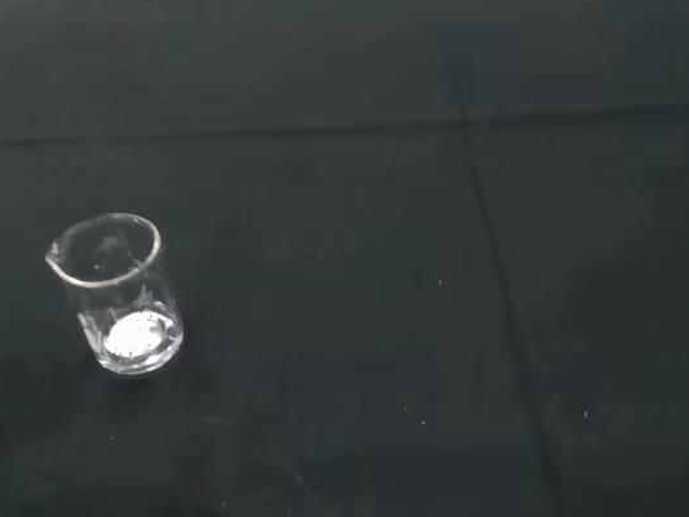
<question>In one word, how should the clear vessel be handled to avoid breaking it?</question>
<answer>Gently</answer>
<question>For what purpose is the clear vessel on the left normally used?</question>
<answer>It is normally used for holding, mixing and pouring substances in a laboratory.</answer>
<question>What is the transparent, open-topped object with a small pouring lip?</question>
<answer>It is a glass beaker containing a white substance.</answer>
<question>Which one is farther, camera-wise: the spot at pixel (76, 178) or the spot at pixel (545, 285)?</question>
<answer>The spot at pixel (76, 178).</answer>
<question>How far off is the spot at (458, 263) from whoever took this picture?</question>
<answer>Roughly 63.0 centimeters.</answer>
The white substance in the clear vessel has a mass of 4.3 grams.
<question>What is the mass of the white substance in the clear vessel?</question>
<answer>4.3 grams</answer>
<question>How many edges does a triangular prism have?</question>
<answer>Nine edges</answer>
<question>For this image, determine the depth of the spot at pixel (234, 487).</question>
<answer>Roughly 49.8 centimeters.</answer>
